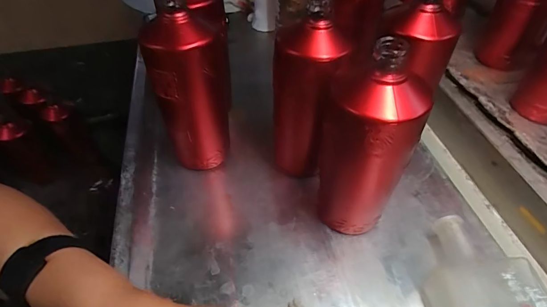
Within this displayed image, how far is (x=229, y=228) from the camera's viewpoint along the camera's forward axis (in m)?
0.389

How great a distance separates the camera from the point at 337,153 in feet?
1.061

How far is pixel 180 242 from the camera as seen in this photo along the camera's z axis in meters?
0.368

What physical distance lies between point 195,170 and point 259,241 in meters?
0.136

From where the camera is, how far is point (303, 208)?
0.405 metres

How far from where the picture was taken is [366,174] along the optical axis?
0.978 feet

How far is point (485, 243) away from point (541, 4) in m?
0.372

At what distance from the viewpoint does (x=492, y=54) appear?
1.881 feet

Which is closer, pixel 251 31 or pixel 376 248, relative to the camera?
pixel 376 248

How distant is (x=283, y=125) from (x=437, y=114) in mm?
244

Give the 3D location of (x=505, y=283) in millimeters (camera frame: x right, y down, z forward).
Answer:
(204, 114, 292)

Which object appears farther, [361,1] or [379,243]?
[361,1]

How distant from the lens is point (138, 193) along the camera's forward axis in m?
0.413

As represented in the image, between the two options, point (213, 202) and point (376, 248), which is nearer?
point (376, 248)

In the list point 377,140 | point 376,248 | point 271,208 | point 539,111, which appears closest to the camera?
point 377,140

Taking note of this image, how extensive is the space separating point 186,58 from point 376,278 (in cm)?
29.7

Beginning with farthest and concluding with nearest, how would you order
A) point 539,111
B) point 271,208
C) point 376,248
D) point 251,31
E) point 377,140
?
1. point 251,31
2. point 539,111
3. point 271,208
4. point 376,248
5. point 377,140

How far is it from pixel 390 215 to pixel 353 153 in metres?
0.143

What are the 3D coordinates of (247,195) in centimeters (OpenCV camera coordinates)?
(-3.2, 5.3, 42.2)

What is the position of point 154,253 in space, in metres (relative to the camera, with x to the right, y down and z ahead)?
(-0.131, 0.110, 0.367)

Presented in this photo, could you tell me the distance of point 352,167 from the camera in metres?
0.310

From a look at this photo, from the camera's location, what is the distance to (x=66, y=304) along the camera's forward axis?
8.02 inches

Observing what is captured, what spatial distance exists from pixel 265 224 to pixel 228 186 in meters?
0.074
